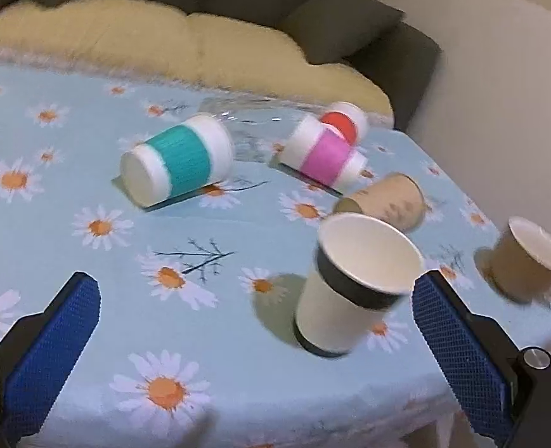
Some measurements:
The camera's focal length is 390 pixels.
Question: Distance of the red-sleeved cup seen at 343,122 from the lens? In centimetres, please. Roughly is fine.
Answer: 53

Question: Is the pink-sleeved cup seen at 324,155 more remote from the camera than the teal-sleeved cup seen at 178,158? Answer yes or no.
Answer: Yes.

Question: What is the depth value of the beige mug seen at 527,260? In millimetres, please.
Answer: 383

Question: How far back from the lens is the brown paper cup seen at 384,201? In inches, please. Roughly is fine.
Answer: 15

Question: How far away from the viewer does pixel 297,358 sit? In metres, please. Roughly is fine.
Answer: 0.28

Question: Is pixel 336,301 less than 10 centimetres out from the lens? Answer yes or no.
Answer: No.

